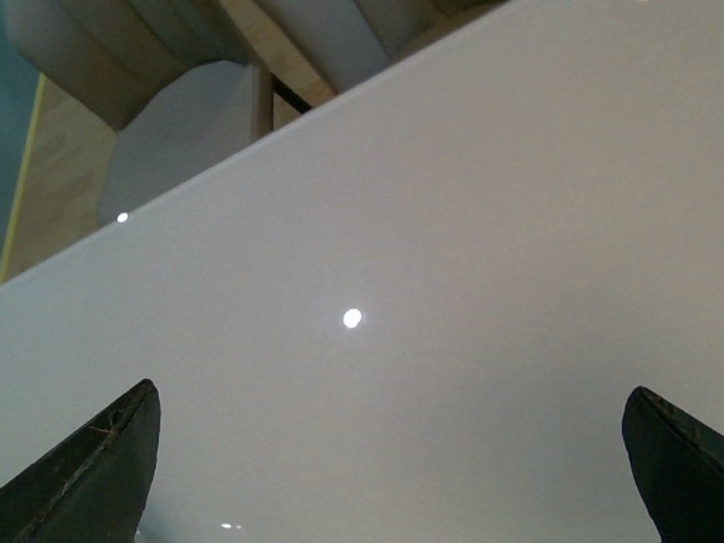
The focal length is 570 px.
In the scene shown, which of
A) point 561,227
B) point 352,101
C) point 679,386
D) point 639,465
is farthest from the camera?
point 352,101

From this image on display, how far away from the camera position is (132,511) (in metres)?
0.088

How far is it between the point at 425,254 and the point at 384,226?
0.192 ft

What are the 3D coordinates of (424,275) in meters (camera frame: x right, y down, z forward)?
(0.054, 0.004, 0.498)

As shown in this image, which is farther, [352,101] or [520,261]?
[352,101]

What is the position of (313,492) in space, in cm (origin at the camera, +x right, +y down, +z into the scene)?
(-3.8, 17.6, 44.4)

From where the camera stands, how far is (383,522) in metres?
0.409

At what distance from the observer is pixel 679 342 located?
0.383 metres

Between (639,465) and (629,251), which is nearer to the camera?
(639,465)

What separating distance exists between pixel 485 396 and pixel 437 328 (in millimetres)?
71

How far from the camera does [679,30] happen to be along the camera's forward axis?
0.499 metres

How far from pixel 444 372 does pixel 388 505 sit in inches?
4.27

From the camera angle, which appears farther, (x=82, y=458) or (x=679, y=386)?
(x=679, y=386)

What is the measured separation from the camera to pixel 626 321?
1.328 feet

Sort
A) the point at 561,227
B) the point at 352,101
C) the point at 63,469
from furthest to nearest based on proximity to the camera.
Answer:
the point at 352,101, the point at 561,227, the point at 63,469

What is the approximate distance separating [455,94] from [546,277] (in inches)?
9.34

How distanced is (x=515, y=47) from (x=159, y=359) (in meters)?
0.492

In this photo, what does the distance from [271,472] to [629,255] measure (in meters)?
0.333

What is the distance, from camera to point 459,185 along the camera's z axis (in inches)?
20.79

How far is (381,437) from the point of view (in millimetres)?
442

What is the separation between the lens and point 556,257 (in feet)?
1.481

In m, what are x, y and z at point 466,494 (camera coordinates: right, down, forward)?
(0.073, 0.156, 0.394)

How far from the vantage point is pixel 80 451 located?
0.253 feet
